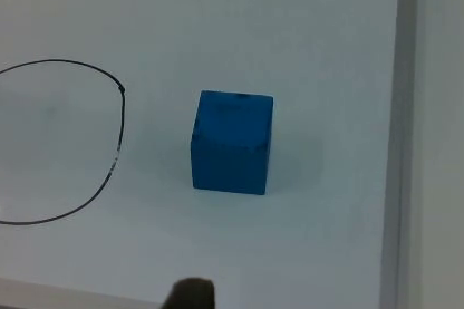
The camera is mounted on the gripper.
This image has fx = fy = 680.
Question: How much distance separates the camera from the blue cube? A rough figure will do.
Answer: 43 cm

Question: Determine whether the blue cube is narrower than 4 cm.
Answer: no

